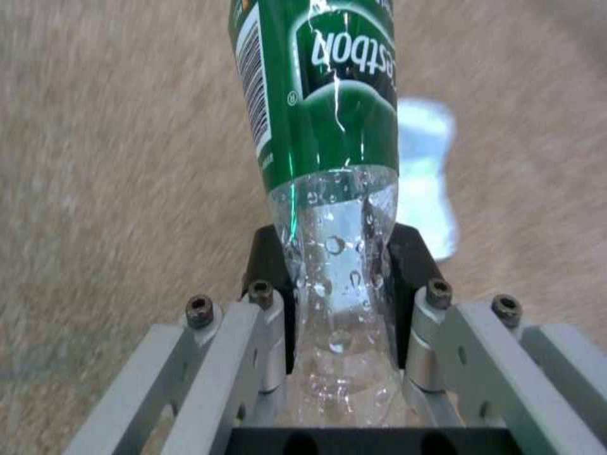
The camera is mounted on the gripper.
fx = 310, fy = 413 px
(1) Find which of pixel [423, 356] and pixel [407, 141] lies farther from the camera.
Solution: pixel [407, 141]
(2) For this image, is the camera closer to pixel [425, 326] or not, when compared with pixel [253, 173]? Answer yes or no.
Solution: yes
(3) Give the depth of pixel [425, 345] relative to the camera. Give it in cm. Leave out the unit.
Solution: 8.9
